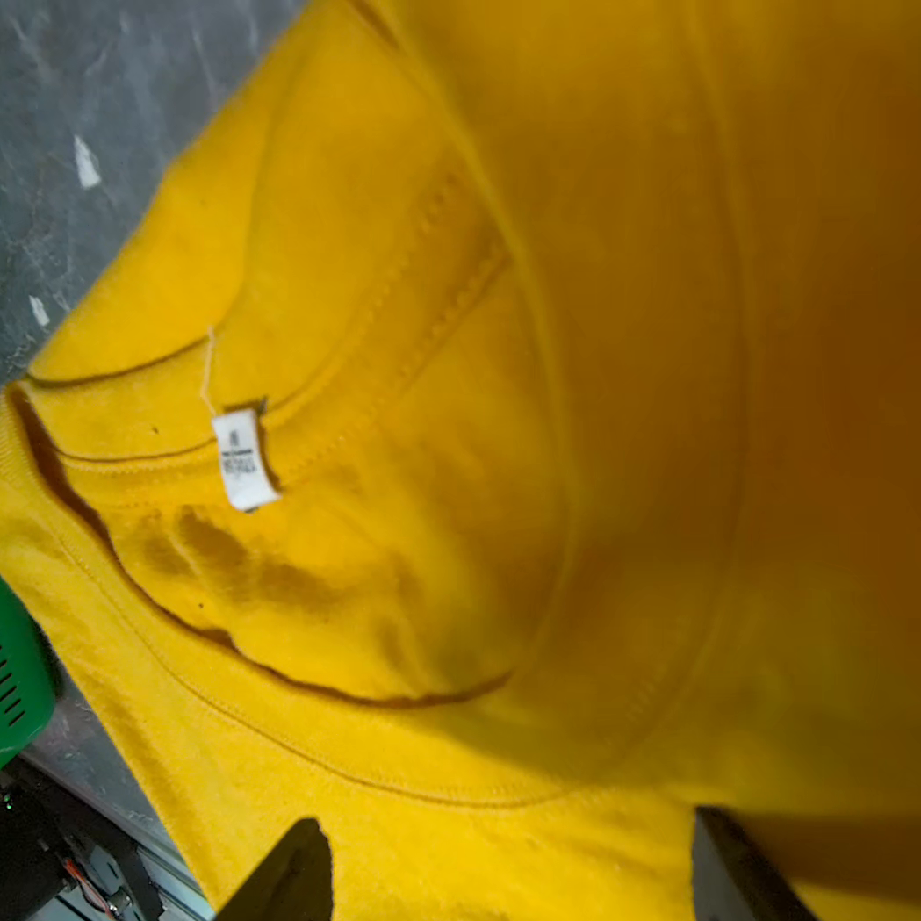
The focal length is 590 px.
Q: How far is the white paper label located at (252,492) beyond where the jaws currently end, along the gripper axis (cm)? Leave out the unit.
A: 3.3
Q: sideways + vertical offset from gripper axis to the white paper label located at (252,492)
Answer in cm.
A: 4.5 to the left and 4.5 up
